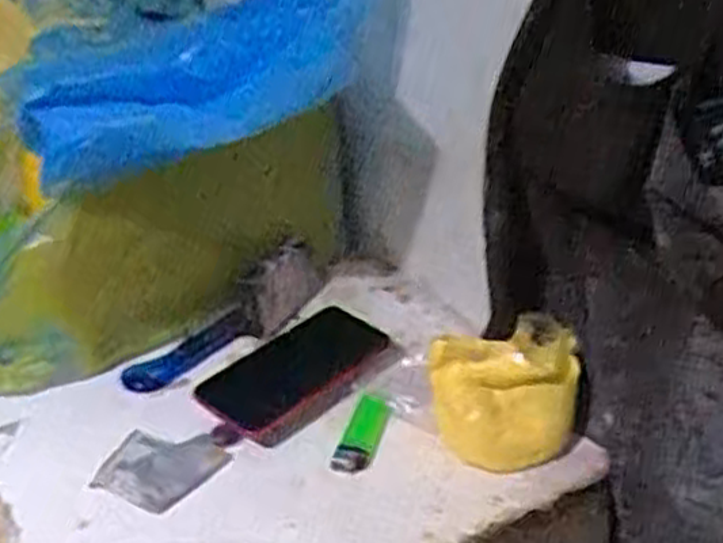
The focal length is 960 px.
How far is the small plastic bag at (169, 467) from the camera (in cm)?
68.7
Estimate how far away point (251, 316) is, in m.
0.785
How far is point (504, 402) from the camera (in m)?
0.649
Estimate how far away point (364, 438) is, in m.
0.696
